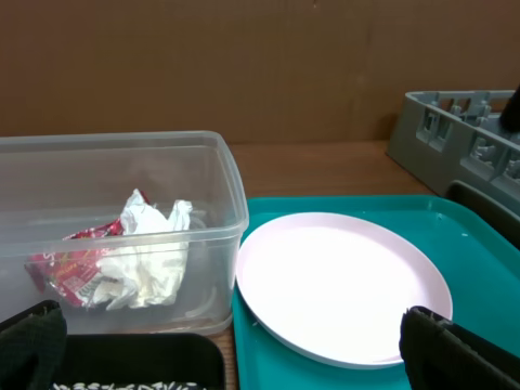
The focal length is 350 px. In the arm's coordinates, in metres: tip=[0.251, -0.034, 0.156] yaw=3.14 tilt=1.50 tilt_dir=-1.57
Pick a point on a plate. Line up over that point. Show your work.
Plate: at (334, 275)
Going straight down, the gripper lands: below the picture
Gap right in the picture: about 0.102 m
Gap up in the picture: about 0.186 m
Picture right, in the arm's axes = (cos(yaw), sin(yaw)) = (cos(3.14), sin(3.14)) = (-1.000, 0.002)
Picture up, in the arm's axes = (-sin(yaw), cos(yaw)) = (-0.002, -1.000)
Move = gap right * picture right + gap up * picture up = 0.102 * (-1.000, 0.002) + 0.186 * (-0.002, -1.000) = (-0.102, -0.186) m
New position = tip + move = (0.251, -0.034) + (-0.102, -0.186) = (0.149, -0.220) m
Distance to move = sqrt((-0.102)^2 + (-0.186)^2) = 0.212 m
Lined up already (within 0.02 m)? 0.212 >= 0.02, so no
